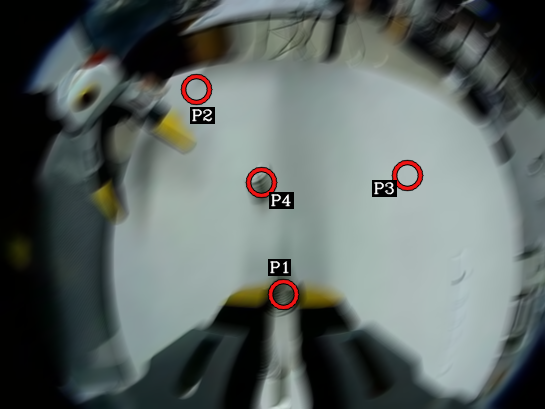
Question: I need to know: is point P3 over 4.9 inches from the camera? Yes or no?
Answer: yes

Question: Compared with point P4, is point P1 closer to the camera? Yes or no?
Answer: yes

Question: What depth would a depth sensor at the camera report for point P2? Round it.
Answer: 11 inches

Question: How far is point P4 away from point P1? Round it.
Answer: 4 inches

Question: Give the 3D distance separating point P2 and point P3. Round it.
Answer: 16 inches

